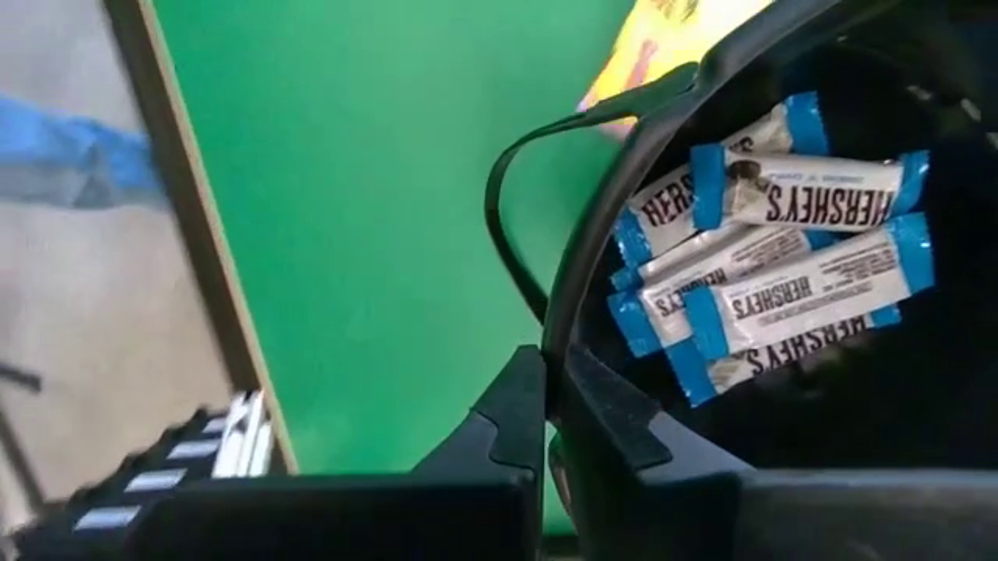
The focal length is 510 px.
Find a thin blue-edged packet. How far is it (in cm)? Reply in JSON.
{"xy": [864, 273], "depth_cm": 14.2}
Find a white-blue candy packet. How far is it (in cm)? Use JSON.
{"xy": [646, 309], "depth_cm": 14.6}
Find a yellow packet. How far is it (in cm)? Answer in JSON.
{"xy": [674, 28], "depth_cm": 20.5}
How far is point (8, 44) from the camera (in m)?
1.06
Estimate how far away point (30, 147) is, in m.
0.65
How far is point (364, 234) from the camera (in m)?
0.25
